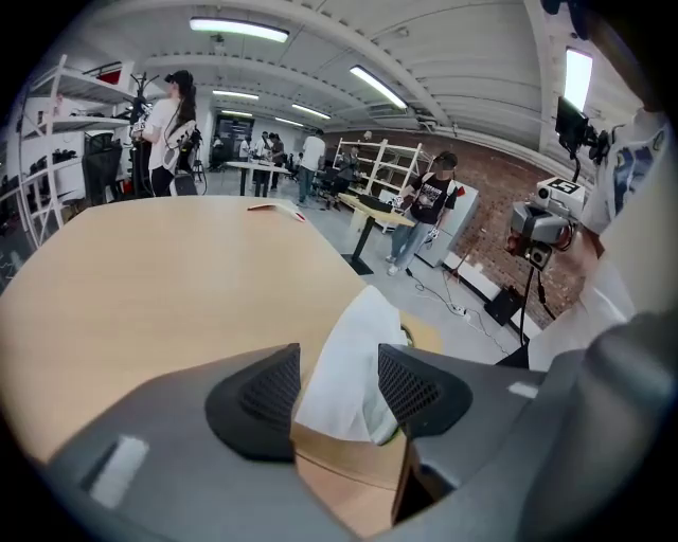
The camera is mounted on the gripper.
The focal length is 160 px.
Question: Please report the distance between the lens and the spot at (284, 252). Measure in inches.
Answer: Along the camera's viewing axis, the spot at (284, 252) is 13.9 in out.

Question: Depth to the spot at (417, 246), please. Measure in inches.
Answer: The camera sees the spot at (417, 246) at a depth of 71.0 in.

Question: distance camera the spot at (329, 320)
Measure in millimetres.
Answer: The camera is separated from the spot at (329, 320) by 239 mm.

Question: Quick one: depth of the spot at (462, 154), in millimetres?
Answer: The depth of the spot at (462, 154) is 2252 mm.

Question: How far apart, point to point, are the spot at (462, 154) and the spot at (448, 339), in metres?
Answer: As the crow flies, the spot at (462, 154) to the spot at (448, 339) is 3.364 m.

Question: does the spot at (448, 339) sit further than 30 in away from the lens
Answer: yes

